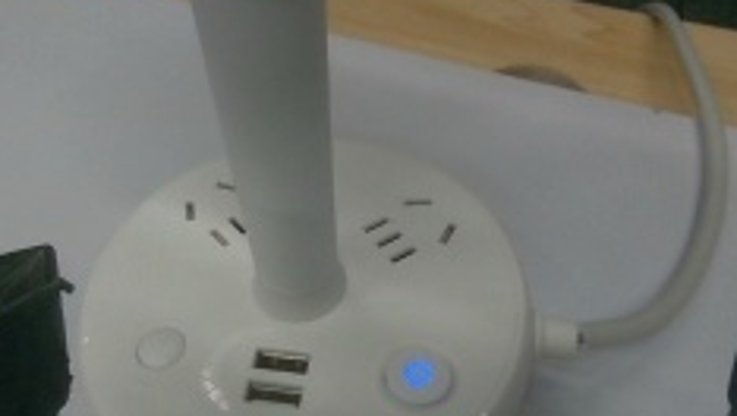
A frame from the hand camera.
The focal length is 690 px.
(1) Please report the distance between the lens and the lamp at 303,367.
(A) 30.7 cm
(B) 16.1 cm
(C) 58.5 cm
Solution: B
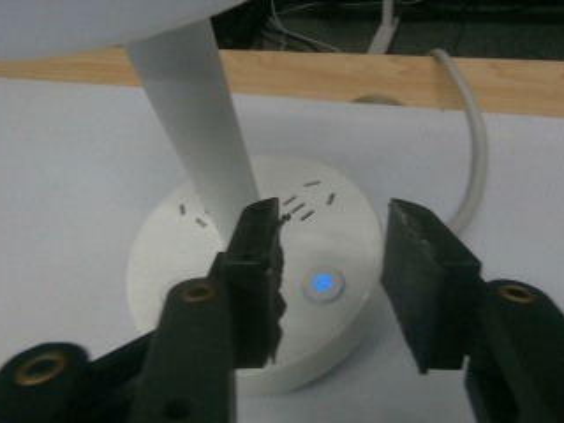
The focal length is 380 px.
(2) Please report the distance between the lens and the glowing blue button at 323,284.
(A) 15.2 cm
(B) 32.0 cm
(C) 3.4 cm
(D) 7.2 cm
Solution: A
